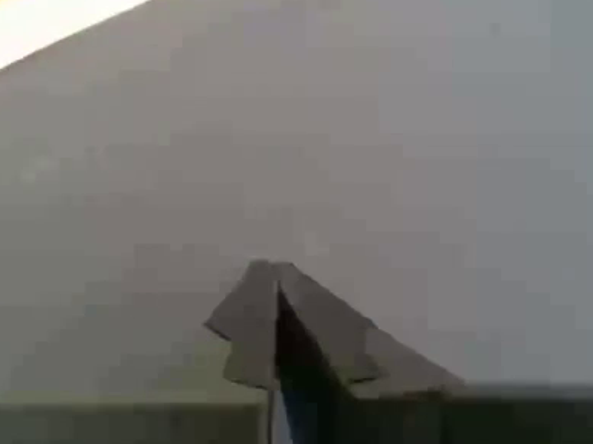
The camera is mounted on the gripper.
Of the surface at (164,331) and the surface at (219,400), the lower depth value goes to the surface at (219,400).
For the surface at (484,218) versus the surface at (344,400), the deeper object is the surface at (484,218).
From the lens, the surface at (307,6) is about 16.2 cm away.
Straight-line distance, the surface at (484,218) to the surface at (5,68): 14.3 cm.
